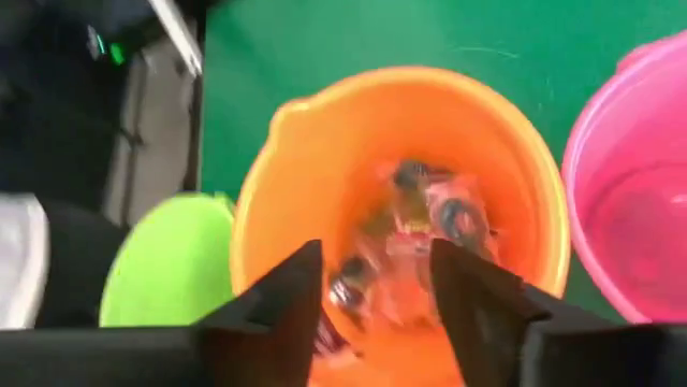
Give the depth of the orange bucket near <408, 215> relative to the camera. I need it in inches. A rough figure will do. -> From the viewpoint of this photo, the orange bucket near <408, 215> is 9 in away.
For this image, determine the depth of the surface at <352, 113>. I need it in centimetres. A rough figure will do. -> The range from the camera to the surface at <352, 113> is 21 cm.
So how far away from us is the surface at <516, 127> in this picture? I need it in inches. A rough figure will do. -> The z-distance from the camera to the surface at <516, 127> is 6 in.
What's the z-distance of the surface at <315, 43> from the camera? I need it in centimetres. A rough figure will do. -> The z-distance from the camera to the surface at <315, 43> is 41 cm.
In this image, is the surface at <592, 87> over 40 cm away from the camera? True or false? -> false
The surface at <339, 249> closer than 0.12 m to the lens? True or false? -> false
